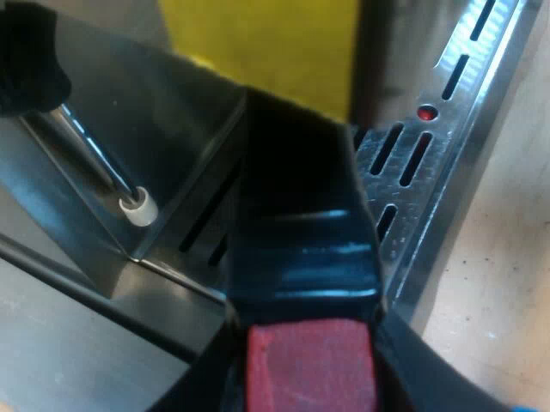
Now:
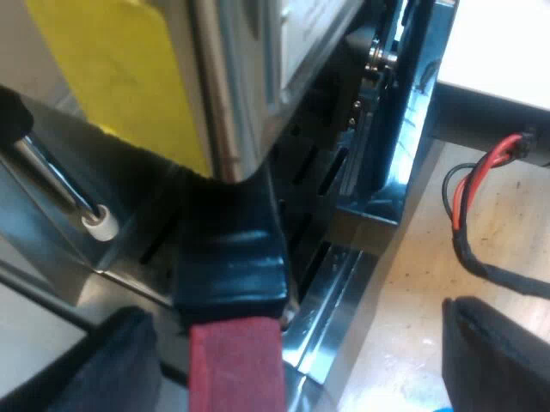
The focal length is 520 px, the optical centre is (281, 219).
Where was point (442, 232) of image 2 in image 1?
[501, 213]
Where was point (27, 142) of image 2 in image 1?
[63, 111]
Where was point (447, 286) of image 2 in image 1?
[509, 273]
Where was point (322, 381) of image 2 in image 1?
hidden
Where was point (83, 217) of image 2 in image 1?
[121, 200]
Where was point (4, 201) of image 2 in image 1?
[36, 181]
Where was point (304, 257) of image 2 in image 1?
hidden
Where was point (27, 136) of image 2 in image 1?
[63, 105]
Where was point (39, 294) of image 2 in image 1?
[71, 286]
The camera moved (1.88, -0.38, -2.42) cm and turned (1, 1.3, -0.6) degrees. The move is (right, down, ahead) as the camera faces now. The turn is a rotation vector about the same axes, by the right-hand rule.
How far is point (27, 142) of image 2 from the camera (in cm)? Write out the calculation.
In image 1: (63, 111)
Lens distortion: small
Without the rotation = (63, 111) rotated by (-1, -1.3, 0.6) degrees = (51, 117)
Shift in y = 117 - 142 = -25 px
Pixels from centre = 117 - 219 = -102 px
Depth = (focal length * move down - pixels from centre * move ahead) / shift = (520 * (-0.38) - (-102) * (-2.42)) / (-25) = (-197.6 - 246.84) / (-25) = -444.44 / (-25) = 17.8 cm
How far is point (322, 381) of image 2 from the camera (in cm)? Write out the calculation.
In image 1: hidden, so can't triangulate
Depth ≈ 24.6 cm
